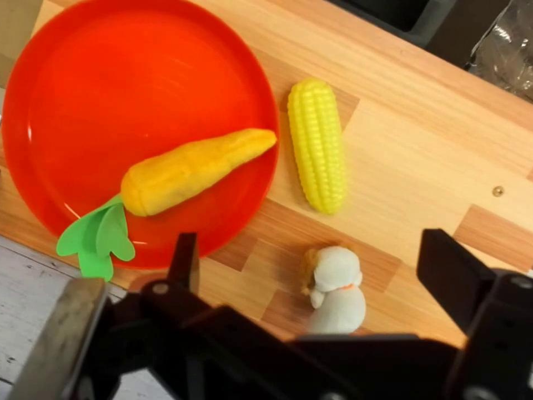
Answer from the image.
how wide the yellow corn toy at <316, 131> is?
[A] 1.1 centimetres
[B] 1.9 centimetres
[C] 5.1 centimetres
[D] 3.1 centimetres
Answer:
[D]
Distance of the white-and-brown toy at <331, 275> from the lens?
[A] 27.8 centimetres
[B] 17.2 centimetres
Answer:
[A]
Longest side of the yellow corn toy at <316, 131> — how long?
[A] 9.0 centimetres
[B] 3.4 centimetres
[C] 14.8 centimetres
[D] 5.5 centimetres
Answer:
[A]
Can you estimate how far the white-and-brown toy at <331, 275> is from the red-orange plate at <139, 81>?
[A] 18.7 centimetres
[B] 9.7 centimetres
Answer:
[A]
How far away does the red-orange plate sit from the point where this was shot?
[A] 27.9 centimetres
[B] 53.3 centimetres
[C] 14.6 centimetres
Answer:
[A]
